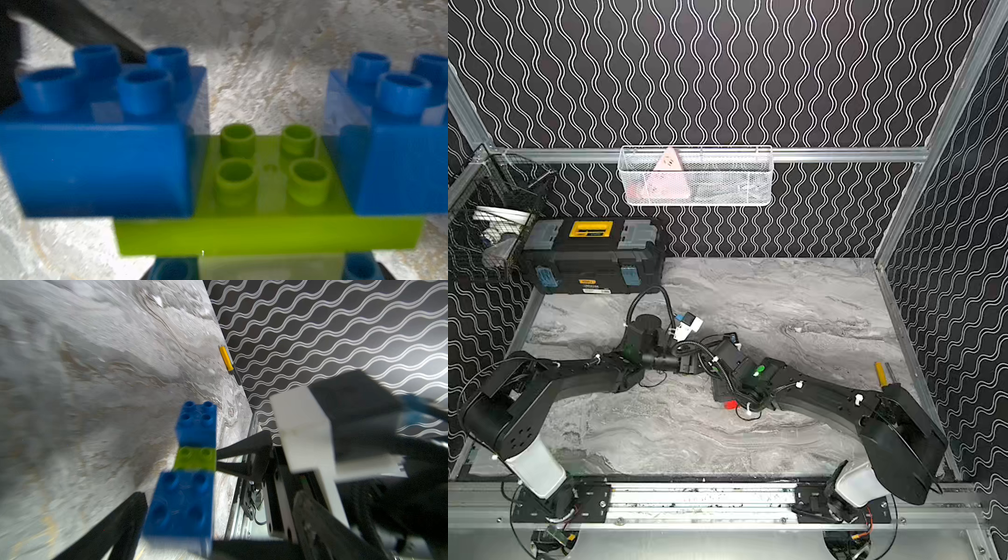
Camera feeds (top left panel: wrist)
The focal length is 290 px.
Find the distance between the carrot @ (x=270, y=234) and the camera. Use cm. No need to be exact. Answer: About 6 centimeters
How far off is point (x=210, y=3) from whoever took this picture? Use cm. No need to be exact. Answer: About 18 centimeters
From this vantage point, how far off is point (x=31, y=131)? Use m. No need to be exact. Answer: About 0.06 meters
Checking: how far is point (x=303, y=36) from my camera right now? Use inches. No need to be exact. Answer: About 7 inches
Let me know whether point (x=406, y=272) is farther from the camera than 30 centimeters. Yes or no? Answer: No
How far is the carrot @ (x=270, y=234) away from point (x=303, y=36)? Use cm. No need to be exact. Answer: About 13 centimeters
